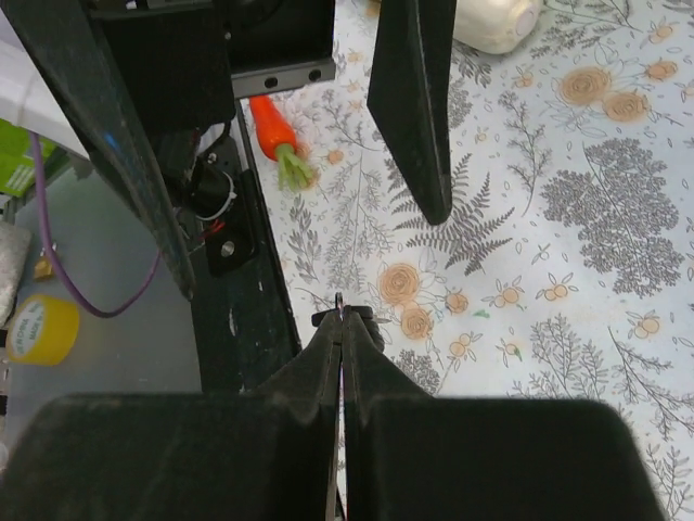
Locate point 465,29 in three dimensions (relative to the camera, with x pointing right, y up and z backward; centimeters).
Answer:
(11.2, 22.3, -40.0)

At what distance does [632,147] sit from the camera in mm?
335

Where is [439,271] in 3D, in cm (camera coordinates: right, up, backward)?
(8.2, -0.6, -37.8)

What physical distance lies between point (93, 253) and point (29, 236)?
213 mm

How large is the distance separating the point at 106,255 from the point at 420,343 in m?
0.507

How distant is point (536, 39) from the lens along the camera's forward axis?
16.03 inches

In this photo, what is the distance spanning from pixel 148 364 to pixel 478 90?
484 mm

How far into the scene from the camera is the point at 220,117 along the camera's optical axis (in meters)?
0.175

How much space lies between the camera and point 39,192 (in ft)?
1.288

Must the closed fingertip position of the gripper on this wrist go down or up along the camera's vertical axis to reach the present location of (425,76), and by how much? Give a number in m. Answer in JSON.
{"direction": "up", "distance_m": 0.083}

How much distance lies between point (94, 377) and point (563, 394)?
55.3cm

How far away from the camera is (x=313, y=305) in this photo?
42.8cm

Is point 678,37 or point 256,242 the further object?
point 256,242

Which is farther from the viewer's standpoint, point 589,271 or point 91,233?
point 91,233

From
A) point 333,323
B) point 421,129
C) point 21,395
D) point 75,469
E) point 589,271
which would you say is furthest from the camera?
point 21,395

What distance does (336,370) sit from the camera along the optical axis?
0.307 ft

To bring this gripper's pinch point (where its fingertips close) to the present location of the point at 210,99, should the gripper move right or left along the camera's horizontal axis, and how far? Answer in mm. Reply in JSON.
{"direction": "left", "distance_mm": 52}

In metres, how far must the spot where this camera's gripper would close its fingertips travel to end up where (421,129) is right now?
0.073

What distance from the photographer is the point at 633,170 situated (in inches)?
12.97

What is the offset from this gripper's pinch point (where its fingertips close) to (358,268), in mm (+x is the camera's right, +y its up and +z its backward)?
(12, 16, -269)

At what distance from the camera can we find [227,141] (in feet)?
1.882

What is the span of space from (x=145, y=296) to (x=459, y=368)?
41.9cm

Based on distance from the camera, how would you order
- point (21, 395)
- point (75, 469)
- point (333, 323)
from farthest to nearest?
1. point (21, 395)
2. point (333, 323)
3. point (75, 469)

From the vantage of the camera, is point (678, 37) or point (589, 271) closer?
point (589, 271)

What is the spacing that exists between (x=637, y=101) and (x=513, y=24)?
0.123 metres

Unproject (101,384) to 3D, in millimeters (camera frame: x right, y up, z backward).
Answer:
(-318, -155, -547)

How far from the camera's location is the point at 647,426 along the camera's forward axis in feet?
0.905
